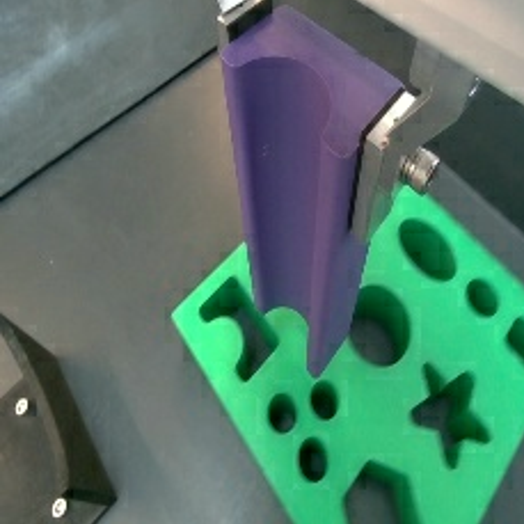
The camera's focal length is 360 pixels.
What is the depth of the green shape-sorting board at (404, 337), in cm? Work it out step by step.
Physical size ≈ 23.1 cm
Opposite edges: (265, 478), (488, 254)
Size in the image = √((488 - 265)² + (478 - 254)²) = 316 px
Distance = focal length × physical size / size in the image = 360 × 23.1 / 316 = 26.3 cm
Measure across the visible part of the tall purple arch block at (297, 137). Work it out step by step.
Physical size ≈ 13.4 cm
Opposite edges: (262, 309), (320, 29)
Size in the image = √((320 - 262)² + (309 - 29)²) = 286 px
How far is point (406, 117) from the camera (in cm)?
10.1
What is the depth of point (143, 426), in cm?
30.0
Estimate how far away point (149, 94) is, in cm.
46.8
